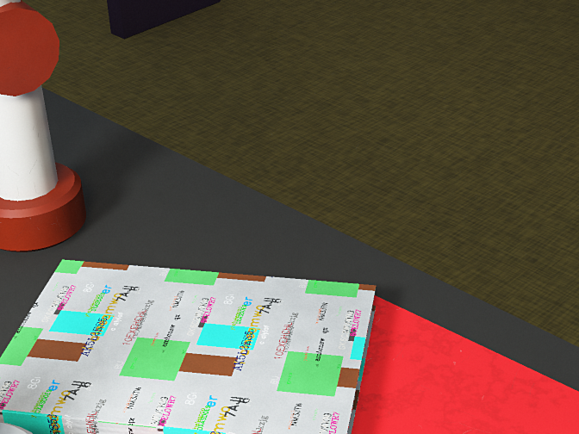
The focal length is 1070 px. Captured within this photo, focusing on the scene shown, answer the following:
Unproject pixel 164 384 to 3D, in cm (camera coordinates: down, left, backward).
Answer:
(9.4, 7.0, -60.3)

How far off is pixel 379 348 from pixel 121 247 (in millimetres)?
210

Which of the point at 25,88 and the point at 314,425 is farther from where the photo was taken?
the point at 25,88

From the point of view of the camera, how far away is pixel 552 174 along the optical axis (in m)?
2.45

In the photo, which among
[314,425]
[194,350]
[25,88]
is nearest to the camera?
[314,425]

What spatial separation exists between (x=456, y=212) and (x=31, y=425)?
1.81 metres

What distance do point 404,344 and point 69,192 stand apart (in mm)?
263

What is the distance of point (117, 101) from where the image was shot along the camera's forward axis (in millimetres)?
2840

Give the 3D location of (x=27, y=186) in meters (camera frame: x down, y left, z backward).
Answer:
(-0.021, 0.180, -0.738)

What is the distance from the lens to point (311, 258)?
28.86 inches

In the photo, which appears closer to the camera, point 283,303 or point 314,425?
point 314,425

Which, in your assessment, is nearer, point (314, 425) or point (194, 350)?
point (314, 425)

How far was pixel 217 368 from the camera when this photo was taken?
0.61m

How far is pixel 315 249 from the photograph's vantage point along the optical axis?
74.2cm

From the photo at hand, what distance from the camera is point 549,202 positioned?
7.709 ft

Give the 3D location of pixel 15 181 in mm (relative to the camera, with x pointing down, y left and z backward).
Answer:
(-24, 187, -734)

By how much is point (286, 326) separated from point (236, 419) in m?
0.08

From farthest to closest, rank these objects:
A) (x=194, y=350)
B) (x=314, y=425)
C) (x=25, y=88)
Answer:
(x=25, y=88)
(x=194, y=350)
(x=314, y=425)

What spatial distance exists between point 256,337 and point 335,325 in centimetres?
4.8

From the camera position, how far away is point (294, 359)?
617mm

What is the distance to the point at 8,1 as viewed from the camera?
2.208 feet

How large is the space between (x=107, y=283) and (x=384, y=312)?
0.18m

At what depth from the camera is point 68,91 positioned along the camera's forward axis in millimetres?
2897
